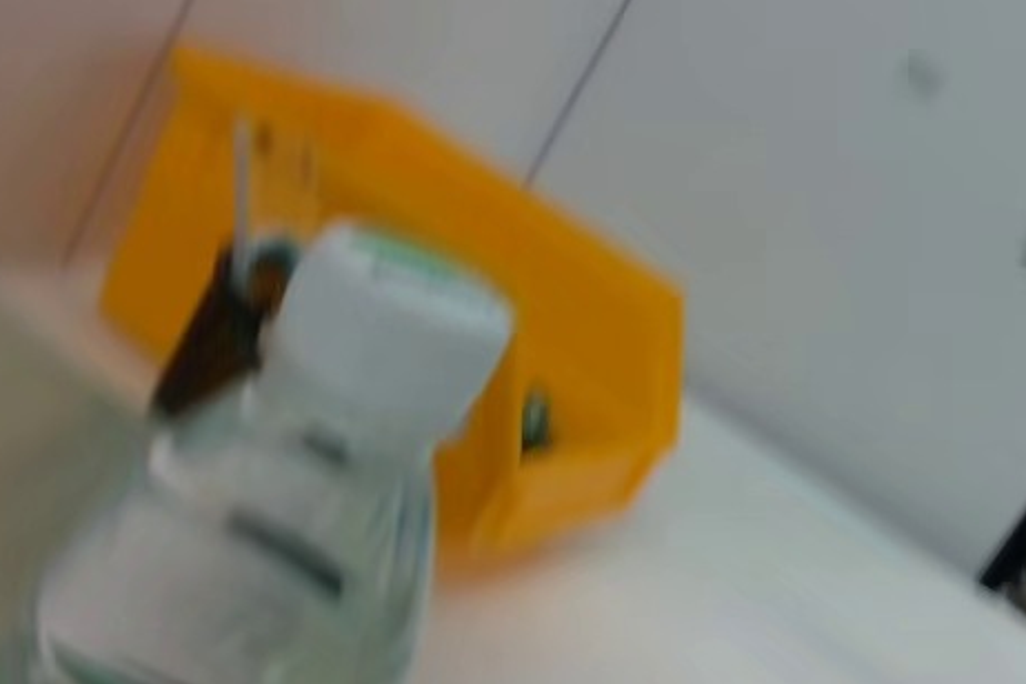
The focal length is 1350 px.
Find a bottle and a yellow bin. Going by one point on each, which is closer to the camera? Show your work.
Bottle: pixel (249, 585), depth ≈ 18.5 cm
Yellow bin: pixel (607, 338), depth ≈ 59.1 cm
Comparison: 18.5 < 59.1
Closer: bottle
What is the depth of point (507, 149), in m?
0.911
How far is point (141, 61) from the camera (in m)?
0.563
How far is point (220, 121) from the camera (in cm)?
52.3
